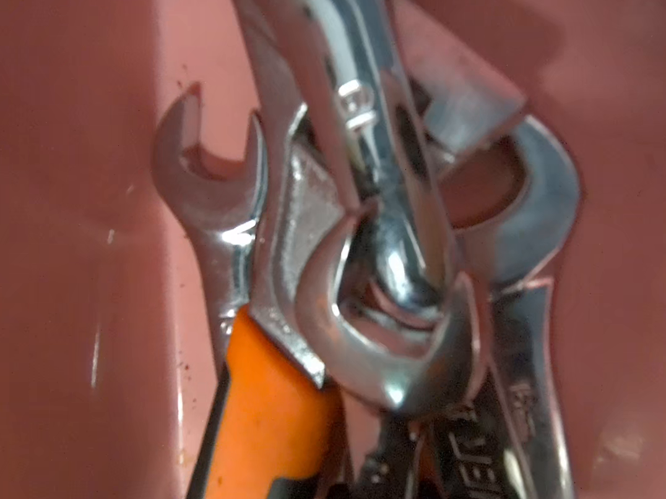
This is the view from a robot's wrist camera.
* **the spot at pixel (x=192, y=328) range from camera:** 10.2 cm
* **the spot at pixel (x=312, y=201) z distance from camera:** 7.5 cm
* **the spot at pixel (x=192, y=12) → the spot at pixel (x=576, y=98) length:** 7.5 cm
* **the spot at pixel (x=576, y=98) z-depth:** 7.3 cm
